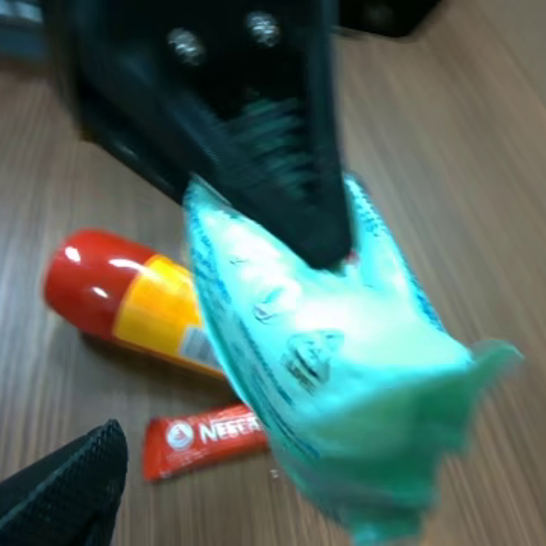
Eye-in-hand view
- Determine the lateral and vertical displacement of the end effector required to align it with the pale teal tissue pack in the gripper frame. In inches, please. Use a full sentence.
- To center the pale teal tissue pack on the tool axis, the gripper moves 0.1 inches to the right and 0.9 inches up.
